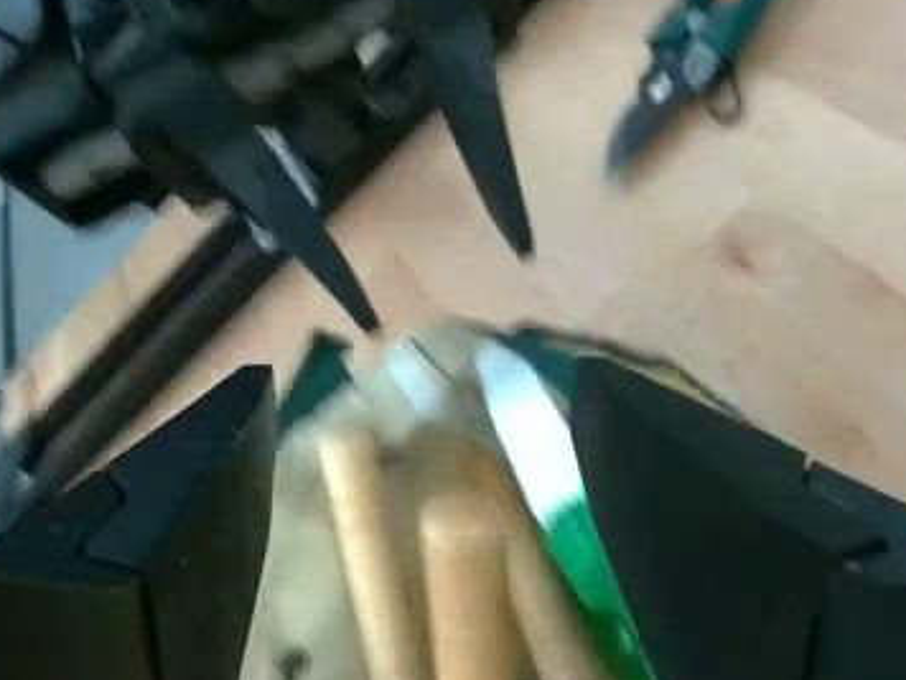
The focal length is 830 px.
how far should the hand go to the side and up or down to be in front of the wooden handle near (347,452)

Left by 0.008 metres and down by 0.088 metres.

